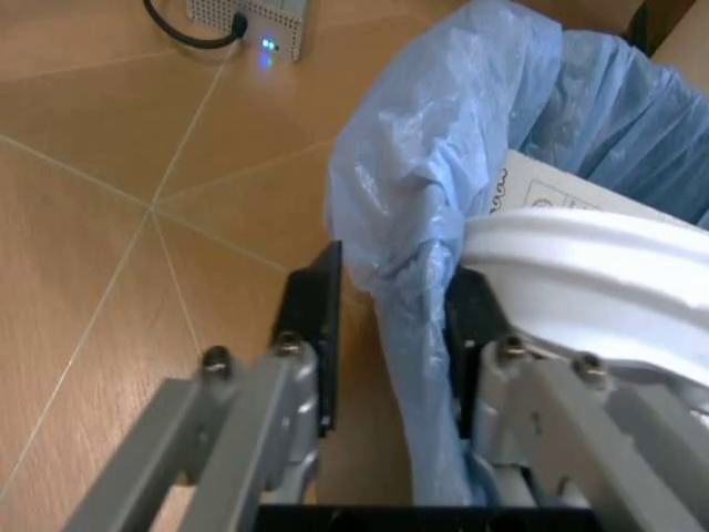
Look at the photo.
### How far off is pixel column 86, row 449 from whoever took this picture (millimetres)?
266

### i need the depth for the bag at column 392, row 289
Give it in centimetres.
12.2

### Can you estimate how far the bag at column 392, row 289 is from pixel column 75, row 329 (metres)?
0.296

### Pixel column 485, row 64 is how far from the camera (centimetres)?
12.4

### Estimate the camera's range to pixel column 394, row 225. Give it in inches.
4.7

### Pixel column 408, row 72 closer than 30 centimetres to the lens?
yes

